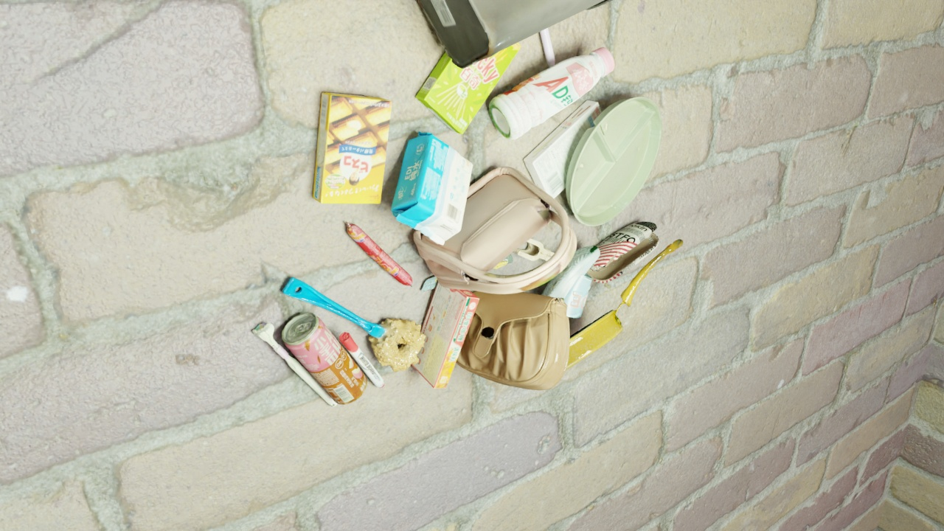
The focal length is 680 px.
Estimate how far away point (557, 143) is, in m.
1.09
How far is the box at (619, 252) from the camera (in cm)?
123.7
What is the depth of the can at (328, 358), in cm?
94.9
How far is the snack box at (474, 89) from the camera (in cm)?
94.4
